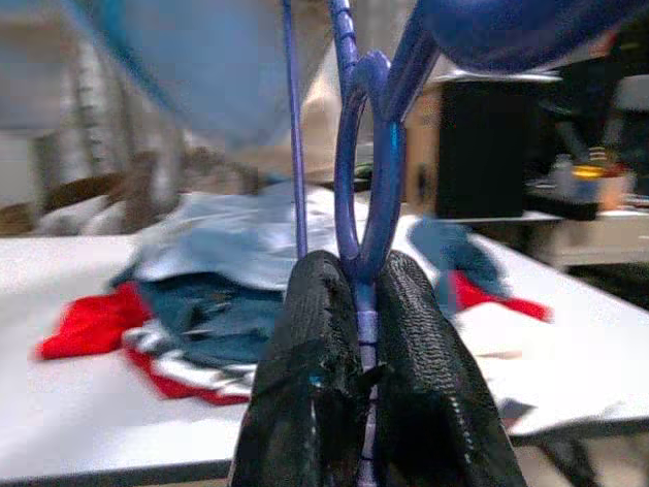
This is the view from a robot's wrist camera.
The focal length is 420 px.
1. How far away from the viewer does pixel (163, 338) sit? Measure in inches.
Approx. 14.5 inches
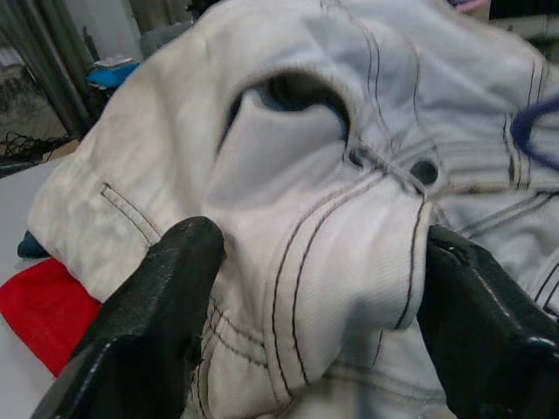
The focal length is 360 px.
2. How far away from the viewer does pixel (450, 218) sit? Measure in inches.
Approx. 5.2 inches
